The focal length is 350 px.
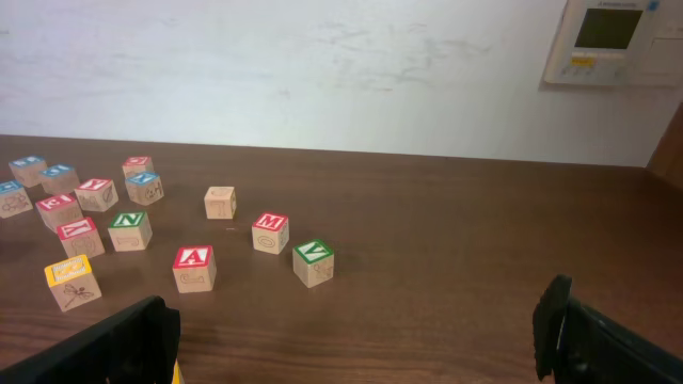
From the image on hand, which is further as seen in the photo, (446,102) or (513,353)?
(446,102)

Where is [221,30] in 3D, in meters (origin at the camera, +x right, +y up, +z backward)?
(-0.180, 0.248, -0.530)

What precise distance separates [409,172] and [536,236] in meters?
0.209

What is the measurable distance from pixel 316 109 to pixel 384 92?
11.8 centimetres

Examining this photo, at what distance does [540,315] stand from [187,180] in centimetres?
49.9

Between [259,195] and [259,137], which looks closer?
[259,195]

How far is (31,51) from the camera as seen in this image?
21.57 inches

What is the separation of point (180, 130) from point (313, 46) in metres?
0.277

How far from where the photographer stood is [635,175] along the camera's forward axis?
0.598 metres

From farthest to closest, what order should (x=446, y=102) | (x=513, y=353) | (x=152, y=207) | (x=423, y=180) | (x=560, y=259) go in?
(x=446, y=102)
(x=423, y=180)
(x=152, y=207)
(x=560, y=259)
(x=513, y=353)

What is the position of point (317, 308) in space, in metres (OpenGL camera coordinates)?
(-0.019, -0.106, -0.313)

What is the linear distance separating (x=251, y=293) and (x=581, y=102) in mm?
602

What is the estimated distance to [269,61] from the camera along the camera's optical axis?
55.2 centimetres

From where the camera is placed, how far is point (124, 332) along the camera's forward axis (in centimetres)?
7.2

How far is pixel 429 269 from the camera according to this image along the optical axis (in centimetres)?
36.6

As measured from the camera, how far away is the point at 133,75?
56.5 centimetres

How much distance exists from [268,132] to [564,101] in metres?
0.505

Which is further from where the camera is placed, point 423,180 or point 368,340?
point 423,180

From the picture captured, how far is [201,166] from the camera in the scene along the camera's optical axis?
0.545 meters

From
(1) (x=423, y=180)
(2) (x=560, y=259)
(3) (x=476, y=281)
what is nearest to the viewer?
(3) (x=476, y=281)

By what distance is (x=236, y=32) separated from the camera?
1.741 ft

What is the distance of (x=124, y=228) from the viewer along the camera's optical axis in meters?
0.354

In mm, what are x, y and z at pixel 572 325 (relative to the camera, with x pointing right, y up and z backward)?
(53, -31, -78)
